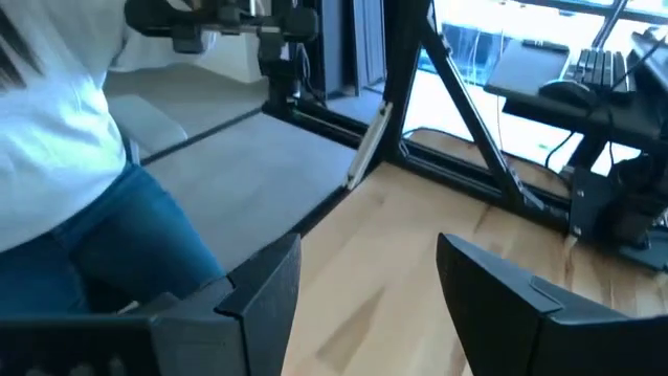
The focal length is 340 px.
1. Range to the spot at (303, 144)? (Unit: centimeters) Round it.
223 cm.
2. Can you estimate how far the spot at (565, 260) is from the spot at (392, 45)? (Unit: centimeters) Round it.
39 cm.
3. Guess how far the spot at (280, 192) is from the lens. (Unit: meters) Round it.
1.80 m.
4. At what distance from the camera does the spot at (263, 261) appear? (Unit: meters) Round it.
0.08 m.
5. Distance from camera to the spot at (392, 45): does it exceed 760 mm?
No.
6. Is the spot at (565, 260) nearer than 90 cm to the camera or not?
Yes.
